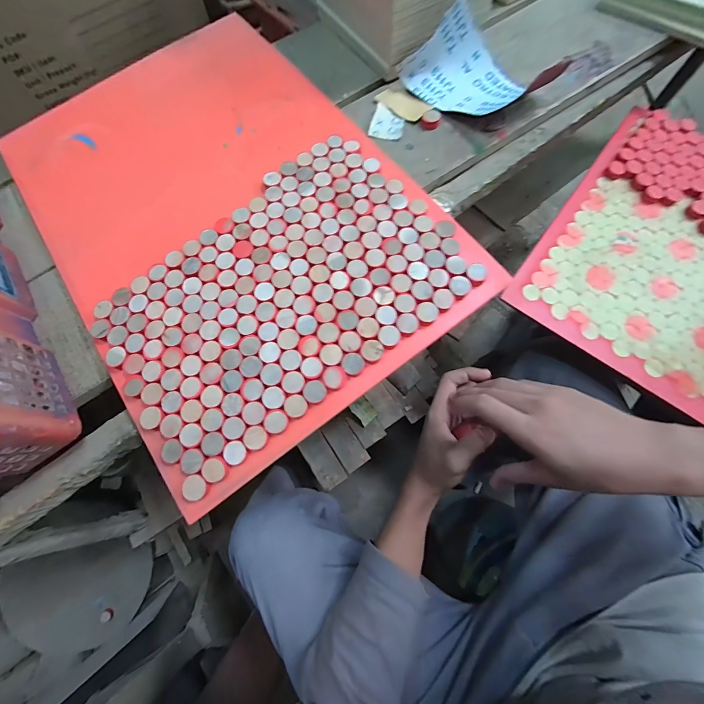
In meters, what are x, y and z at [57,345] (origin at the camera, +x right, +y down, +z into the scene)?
(-0.328, -0.008, 0.359)

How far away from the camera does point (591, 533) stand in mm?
376

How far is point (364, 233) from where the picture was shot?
356mm

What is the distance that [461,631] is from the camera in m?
0.380

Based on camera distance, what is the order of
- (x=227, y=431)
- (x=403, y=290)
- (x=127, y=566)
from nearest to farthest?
1. (x=227, y=431)
2. (x=403, y=290)
3. (x=127, y=566)

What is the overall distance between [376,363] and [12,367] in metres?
0.333

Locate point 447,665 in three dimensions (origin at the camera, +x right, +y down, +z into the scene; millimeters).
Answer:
(106, 348, 357)

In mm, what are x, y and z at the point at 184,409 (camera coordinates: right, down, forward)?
(-163, 56, 312)

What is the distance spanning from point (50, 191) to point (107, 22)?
0.682 m

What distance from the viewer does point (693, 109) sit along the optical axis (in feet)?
4.441

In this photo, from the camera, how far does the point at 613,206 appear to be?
0.433m

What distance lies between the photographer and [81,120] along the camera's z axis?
45.3 cm

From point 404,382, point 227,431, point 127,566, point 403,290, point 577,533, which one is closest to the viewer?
point 227,431

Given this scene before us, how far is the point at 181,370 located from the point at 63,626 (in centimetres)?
94.0

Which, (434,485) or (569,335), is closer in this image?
(434,485)

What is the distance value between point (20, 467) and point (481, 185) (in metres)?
0.580

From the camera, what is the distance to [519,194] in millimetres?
725

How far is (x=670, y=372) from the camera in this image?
36.8 cm

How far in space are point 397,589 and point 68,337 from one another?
0.444 meters

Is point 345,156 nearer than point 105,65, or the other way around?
point 345,156

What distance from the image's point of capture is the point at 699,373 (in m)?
0.370

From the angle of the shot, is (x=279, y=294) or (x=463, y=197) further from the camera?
(x=463, y=197)

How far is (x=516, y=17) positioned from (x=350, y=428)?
0.698 metres
